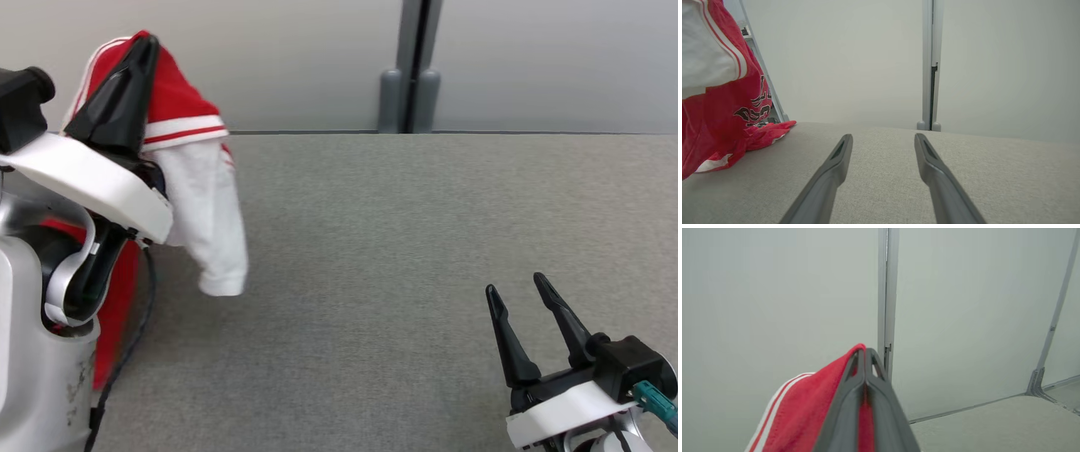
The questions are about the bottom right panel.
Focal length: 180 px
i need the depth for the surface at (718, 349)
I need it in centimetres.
53 cm.
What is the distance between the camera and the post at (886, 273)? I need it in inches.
26 in.
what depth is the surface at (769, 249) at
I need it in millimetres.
509 mm.
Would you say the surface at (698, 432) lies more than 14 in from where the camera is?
Yes.
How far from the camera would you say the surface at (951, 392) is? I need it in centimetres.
97 cm.
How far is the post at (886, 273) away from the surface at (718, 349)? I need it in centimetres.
62 cm.
